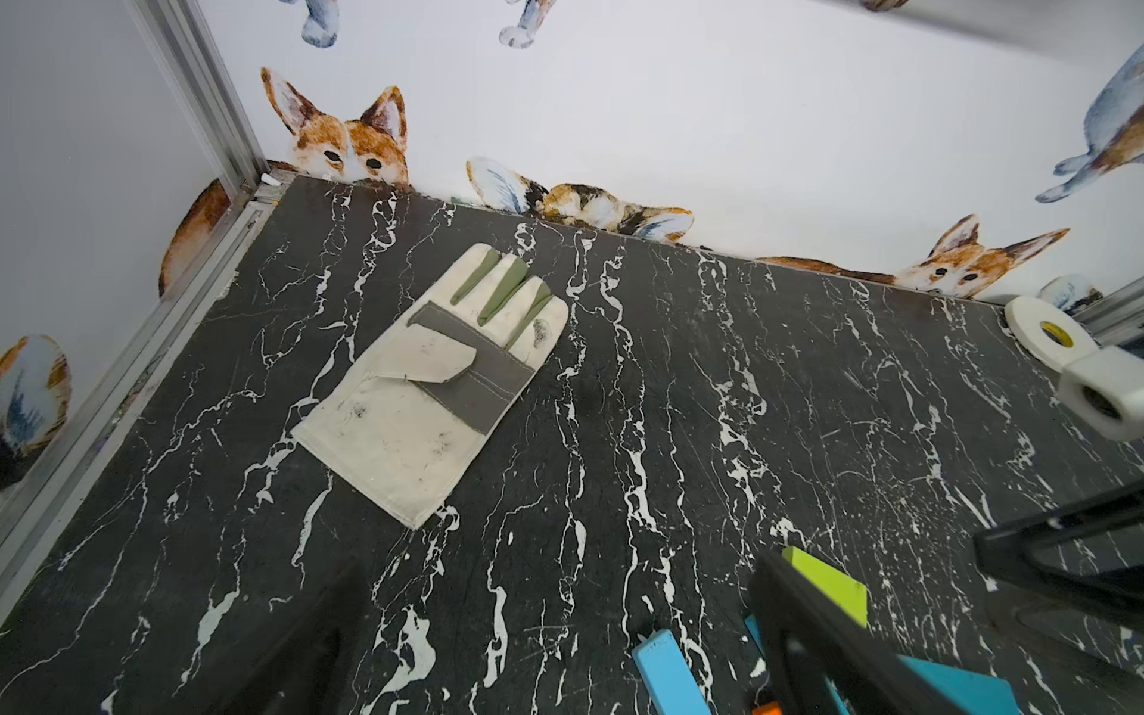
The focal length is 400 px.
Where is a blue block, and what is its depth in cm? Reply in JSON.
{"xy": [657, 656], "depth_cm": 26.3}
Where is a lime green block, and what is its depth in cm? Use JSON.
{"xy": [848, 589], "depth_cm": 30.8}
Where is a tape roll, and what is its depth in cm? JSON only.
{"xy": [1031, 311], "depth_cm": 55.3}
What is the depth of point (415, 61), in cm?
39.6
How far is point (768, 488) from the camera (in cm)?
35.7
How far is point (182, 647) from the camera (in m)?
0.24
